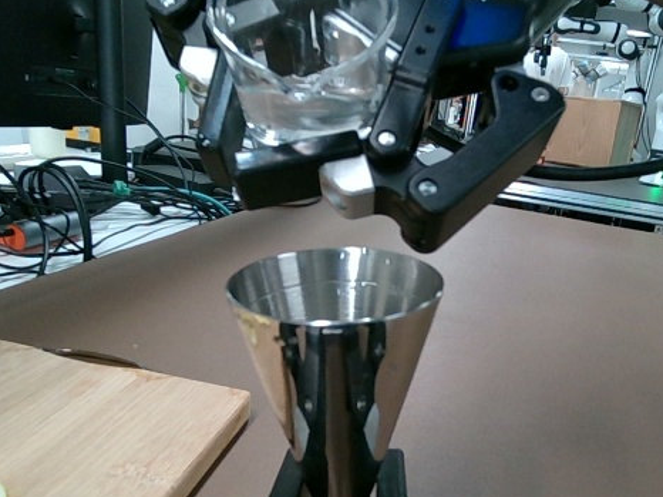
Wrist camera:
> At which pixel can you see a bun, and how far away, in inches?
I can't tell, because I don't see any bun.
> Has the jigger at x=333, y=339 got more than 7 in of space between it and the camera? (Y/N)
N
